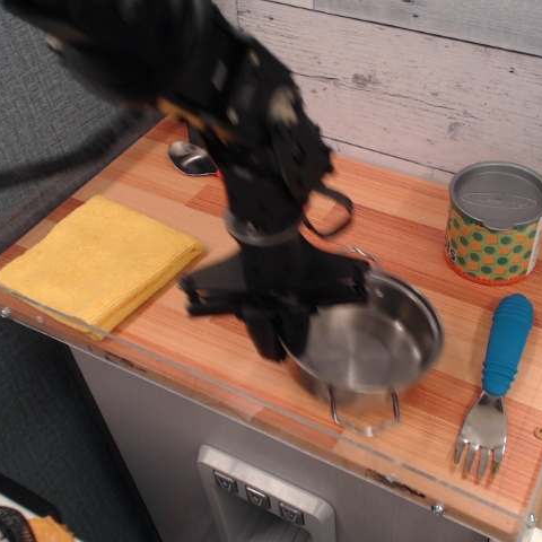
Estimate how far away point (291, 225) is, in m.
0.33
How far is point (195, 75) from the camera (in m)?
0.24
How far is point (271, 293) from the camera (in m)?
0.36
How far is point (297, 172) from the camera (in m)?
0.31
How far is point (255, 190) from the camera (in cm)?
31.2
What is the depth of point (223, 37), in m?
0.24
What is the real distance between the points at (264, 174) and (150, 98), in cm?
9.4
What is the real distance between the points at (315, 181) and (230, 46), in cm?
9.0
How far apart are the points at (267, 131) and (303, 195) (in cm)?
5.0
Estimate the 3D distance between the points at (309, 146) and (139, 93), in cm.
11.0
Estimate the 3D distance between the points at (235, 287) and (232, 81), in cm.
14.0
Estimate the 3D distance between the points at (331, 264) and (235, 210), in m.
0.07
